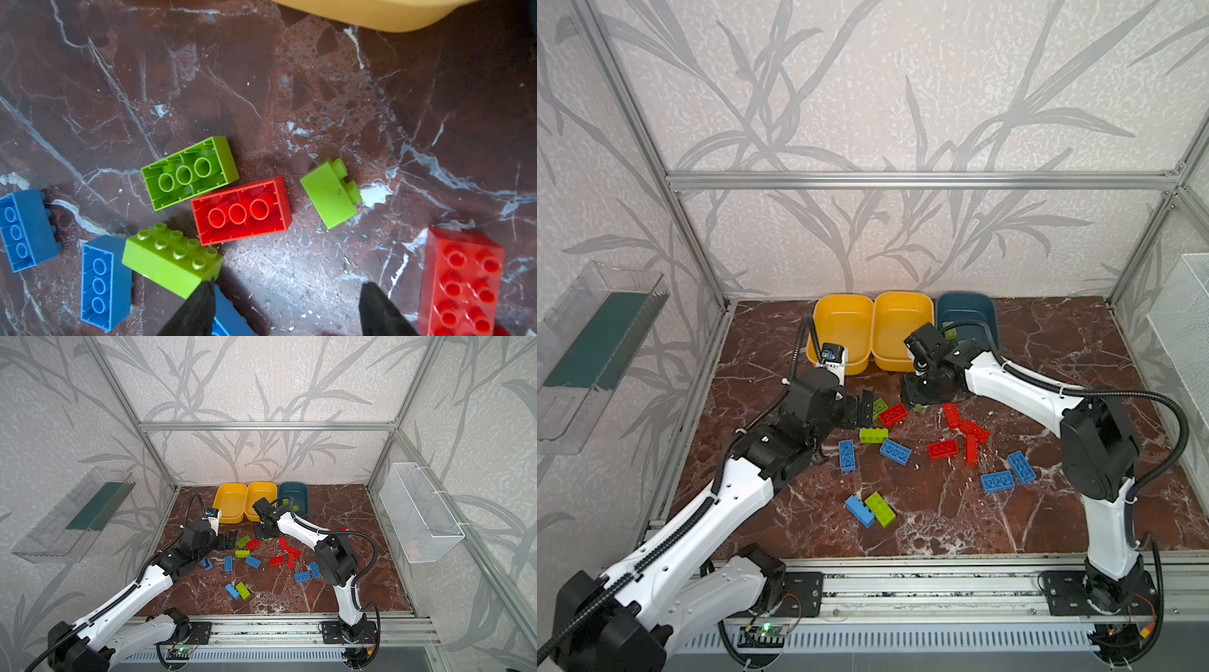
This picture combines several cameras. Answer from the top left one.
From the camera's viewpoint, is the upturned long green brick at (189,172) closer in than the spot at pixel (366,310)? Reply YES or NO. NO.
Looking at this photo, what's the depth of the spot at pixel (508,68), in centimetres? 12.7 cm.
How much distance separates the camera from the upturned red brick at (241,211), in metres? 0.173 m.
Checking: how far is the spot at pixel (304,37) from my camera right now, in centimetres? 15.9 cm.
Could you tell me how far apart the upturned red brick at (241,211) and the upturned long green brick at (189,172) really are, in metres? 0.049 m.
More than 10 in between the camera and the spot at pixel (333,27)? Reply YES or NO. NO.
